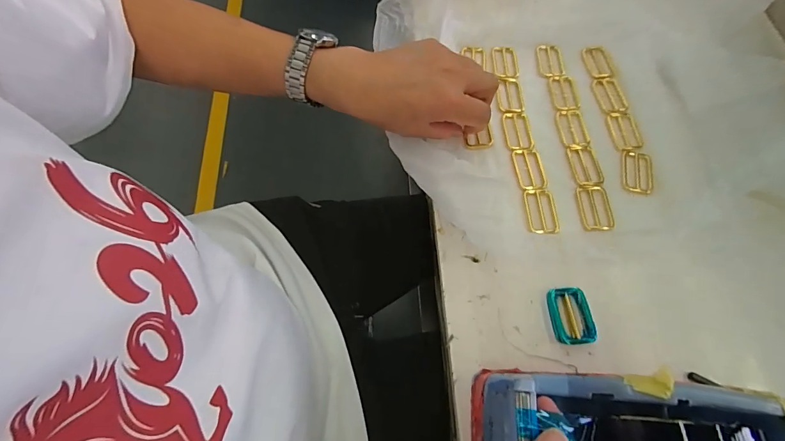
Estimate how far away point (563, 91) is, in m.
0.46
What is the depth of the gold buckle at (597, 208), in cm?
39.3
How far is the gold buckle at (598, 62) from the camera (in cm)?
47.1
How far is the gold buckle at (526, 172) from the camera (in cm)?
41.6
